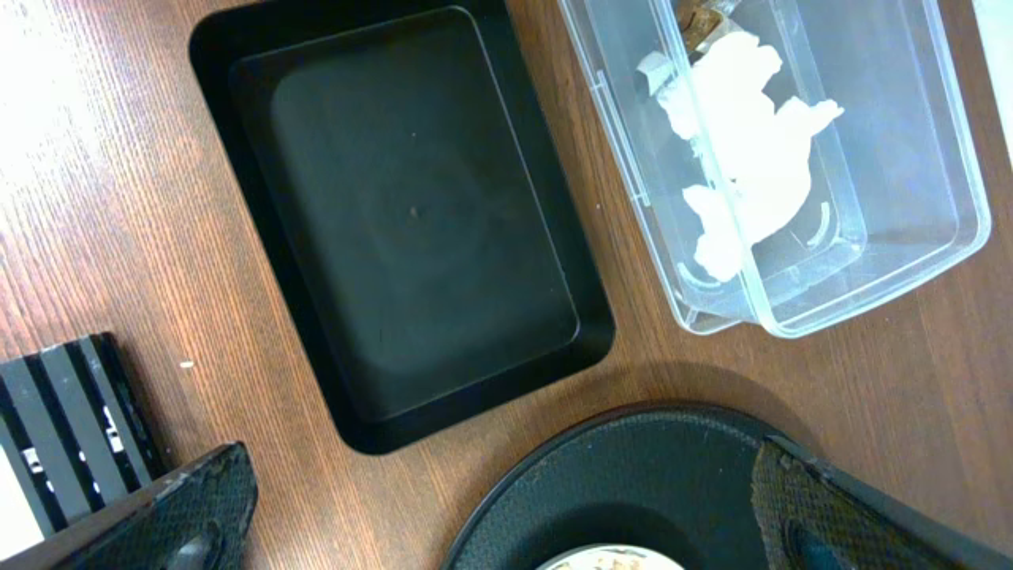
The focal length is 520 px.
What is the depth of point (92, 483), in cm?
29.1
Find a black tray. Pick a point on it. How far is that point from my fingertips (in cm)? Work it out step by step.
Where the fingertips would meet: pixel (502, 467), depth: about 9.5 cm
Black tray: pixel (371, 94), depth: about 33.9 cm
Ahead = object depth - fingertip depth = 33.9 - 9.5 = 24.4 cm
Right of the fingertips: about -8.9 cm
Down from the fingertips: about -16.0 cm
Total distance = sqrt(ahead^2 + right^2 + down^2) = sqrt(24.4^2 + (-8.9)^2 + (-16.0)^2) = 30.5 cm
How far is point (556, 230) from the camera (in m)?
0.367
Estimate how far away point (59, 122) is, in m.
0.297
